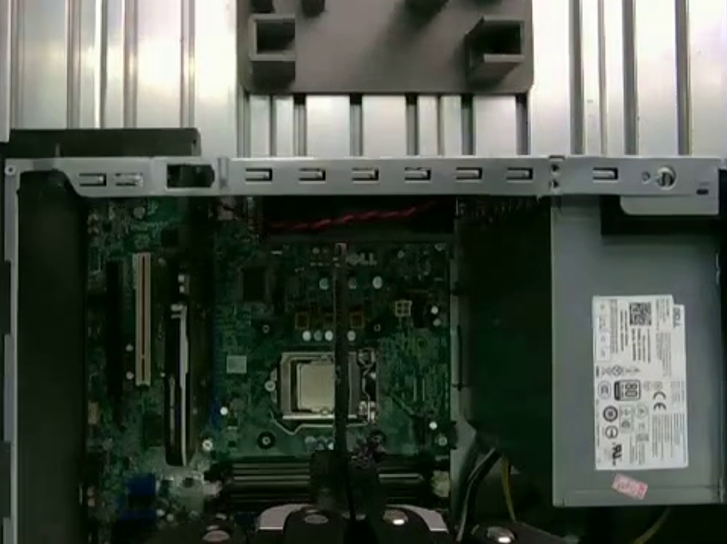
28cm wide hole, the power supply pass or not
yes
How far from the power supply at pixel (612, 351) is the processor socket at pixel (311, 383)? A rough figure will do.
19cm
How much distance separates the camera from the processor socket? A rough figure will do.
40cm
